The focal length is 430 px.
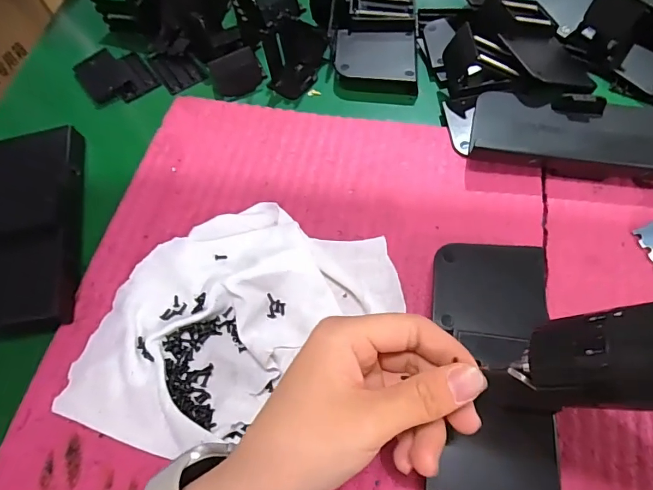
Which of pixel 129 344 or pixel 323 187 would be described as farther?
pixel 323 187

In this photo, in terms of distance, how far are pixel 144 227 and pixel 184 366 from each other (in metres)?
0.112

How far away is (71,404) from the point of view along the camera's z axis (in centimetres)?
27.4

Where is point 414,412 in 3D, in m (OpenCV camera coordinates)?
(0.038, 0.073, 0.186)

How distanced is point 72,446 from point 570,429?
0.961ft

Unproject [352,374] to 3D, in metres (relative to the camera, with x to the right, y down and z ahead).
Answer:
(0.012, 0.059, 0.198)

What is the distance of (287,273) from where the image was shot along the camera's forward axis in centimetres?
28.9

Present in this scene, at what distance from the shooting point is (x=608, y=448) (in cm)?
23.8

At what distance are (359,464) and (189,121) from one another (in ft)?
0.980

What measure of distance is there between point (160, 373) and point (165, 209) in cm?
12.4

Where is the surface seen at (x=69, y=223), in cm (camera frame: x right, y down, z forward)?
(-18.5, -1.6, 32.7)

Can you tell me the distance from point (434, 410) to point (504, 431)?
0.246 ft

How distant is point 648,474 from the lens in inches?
9.09

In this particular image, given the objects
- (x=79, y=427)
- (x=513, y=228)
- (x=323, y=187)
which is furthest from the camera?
(x=323, y=187)

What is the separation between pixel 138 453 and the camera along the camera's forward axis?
0.263m

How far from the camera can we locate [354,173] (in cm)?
33.7

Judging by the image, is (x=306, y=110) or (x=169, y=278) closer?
(x=169, y=278)

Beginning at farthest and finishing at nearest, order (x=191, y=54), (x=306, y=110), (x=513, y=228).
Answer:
(x=191, y=54) > (x=306, y=110) > (x=513, y=228)

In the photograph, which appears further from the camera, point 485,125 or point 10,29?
point 10,29

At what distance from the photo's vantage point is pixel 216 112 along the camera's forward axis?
1.232 ft

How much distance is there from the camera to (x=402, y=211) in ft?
1.039

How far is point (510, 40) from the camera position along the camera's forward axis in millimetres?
342

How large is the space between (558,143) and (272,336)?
25.3 cm
